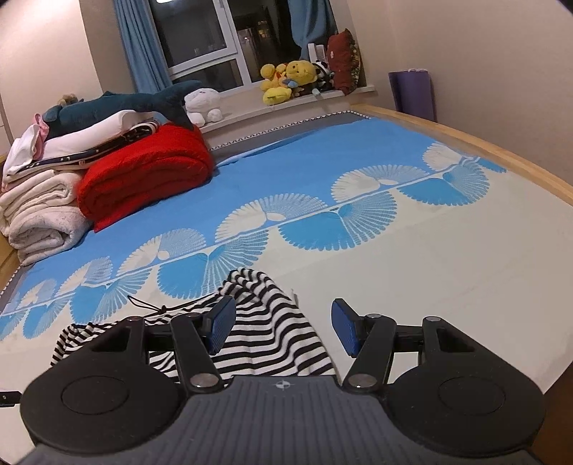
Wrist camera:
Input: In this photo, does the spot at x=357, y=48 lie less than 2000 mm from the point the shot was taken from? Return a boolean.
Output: true
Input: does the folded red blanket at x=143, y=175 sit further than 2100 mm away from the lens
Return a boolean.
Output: false
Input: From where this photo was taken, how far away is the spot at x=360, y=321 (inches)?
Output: 3.8
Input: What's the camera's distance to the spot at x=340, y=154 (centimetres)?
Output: 88.9
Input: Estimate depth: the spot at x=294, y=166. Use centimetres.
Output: 90.0
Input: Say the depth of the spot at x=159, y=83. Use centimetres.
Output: 163.0
